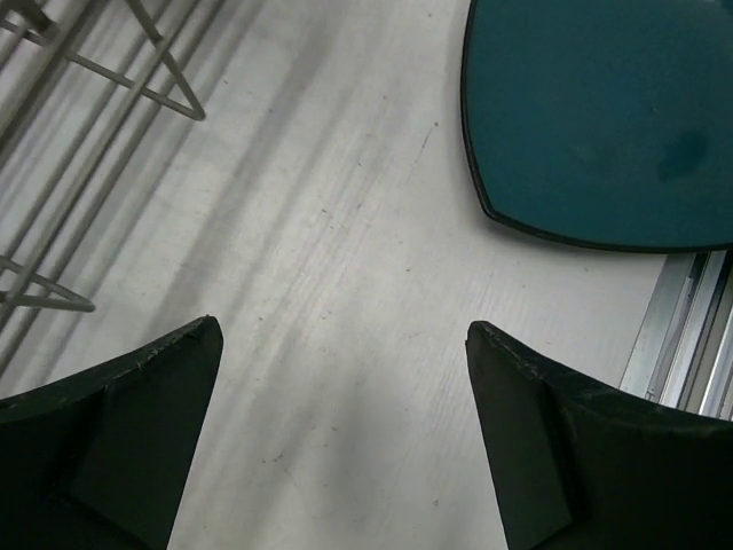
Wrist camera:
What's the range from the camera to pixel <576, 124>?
10.0 in
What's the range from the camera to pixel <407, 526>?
9.3 in
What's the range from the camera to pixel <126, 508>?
3.6 in
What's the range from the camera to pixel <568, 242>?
9.4 in
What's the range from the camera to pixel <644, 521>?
2.4 in
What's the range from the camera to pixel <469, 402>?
9.6 in
